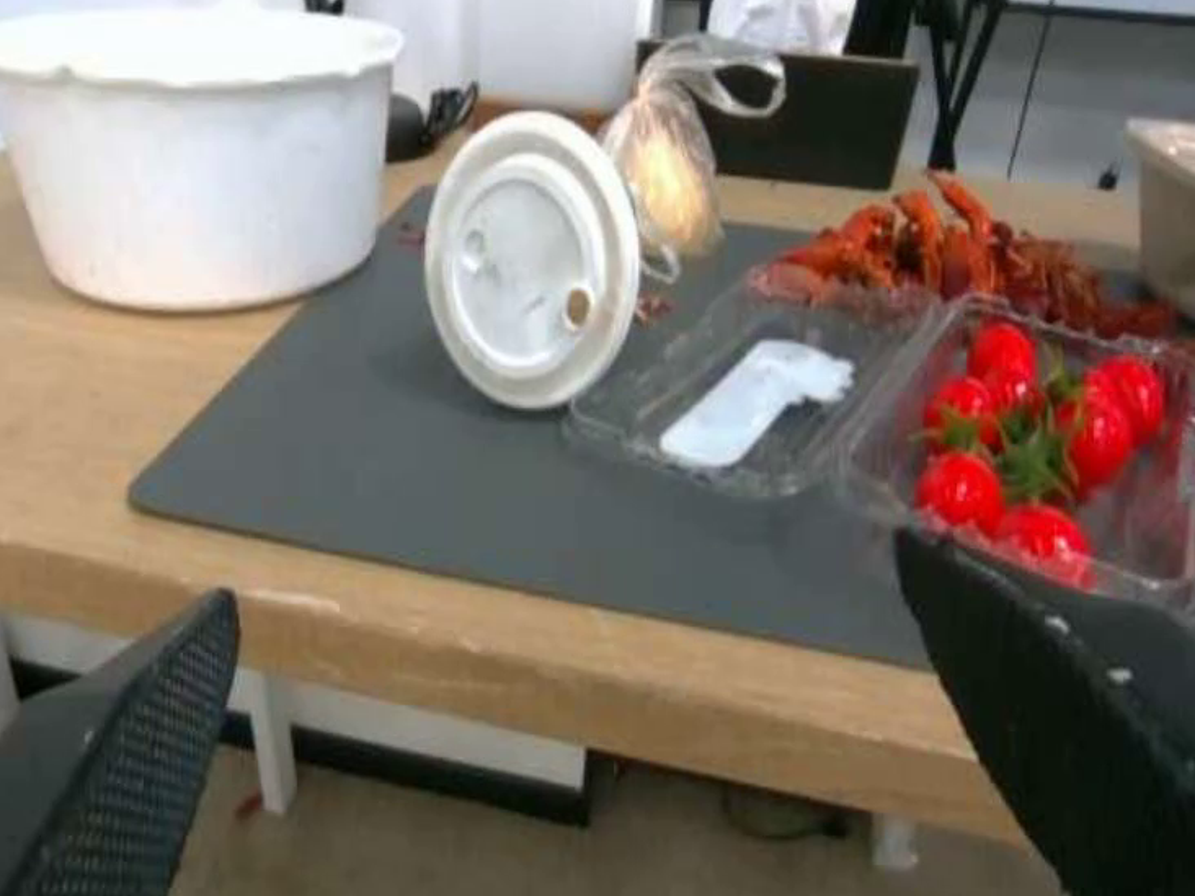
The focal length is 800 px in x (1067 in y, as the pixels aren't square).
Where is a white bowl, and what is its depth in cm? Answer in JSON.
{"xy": [195, 152], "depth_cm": 36.9}
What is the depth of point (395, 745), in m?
1.24
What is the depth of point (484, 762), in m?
1.22
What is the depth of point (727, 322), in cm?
41.8
